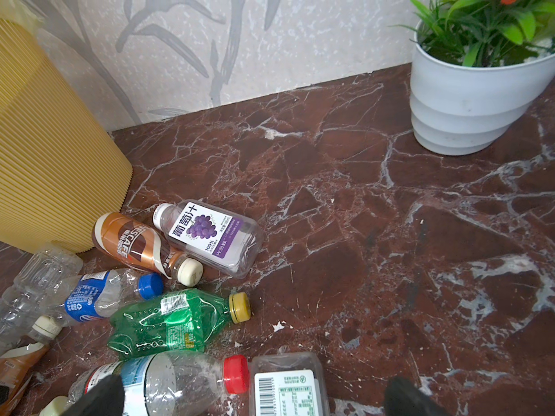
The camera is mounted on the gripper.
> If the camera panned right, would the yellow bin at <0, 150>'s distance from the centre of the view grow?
yes
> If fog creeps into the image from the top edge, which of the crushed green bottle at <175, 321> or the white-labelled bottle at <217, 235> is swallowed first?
the white-labelled bottle
